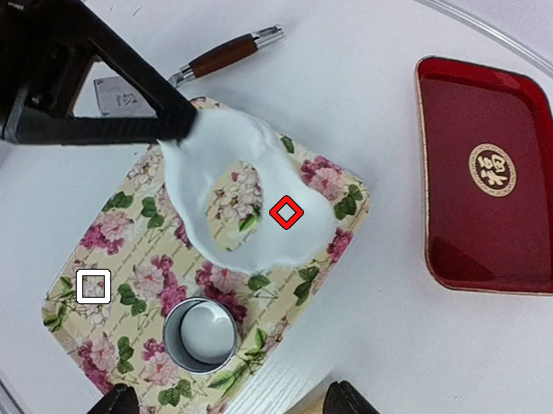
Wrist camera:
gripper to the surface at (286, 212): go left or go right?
right
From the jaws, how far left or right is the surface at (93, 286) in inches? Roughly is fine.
6 inches to the left
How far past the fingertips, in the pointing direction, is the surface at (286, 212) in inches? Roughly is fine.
4 inches
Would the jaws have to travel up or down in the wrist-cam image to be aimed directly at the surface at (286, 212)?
up
